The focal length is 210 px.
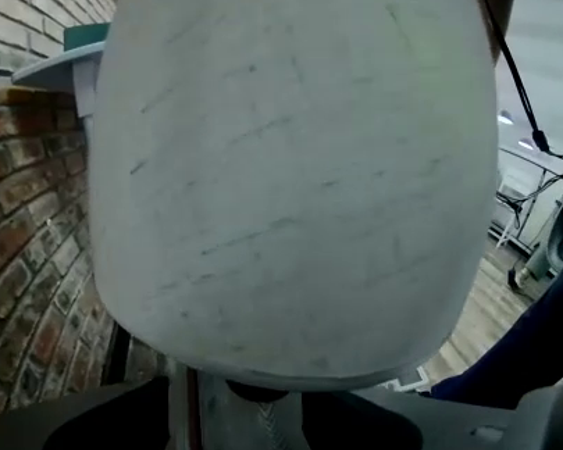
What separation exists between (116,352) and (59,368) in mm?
256

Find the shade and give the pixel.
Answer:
(282, 149)

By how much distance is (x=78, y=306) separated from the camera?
1.011ft

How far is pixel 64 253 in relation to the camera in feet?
0.992

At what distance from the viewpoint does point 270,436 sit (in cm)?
14.8

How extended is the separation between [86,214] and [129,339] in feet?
1.401

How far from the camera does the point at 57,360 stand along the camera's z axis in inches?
7.45

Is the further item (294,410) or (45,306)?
(45,306)

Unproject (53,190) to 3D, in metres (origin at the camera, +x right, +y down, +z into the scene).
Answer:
(-0.459, -0.102, 0.292)

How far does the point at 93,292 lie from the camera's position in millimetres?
392

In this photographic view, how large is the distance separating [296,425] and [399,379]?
0.462 feet

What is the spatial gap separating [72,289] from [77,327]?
85 millimetres

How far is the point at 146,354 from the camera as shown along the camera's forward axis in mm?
482

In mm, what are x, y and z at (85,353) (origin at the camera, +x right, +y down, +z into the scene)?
(-424, 266, 278)

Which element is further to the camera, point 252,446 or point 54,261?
point 54,261

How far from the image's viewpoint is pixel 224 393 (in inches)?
7.16

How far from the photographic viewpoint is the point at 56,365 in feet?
0.591
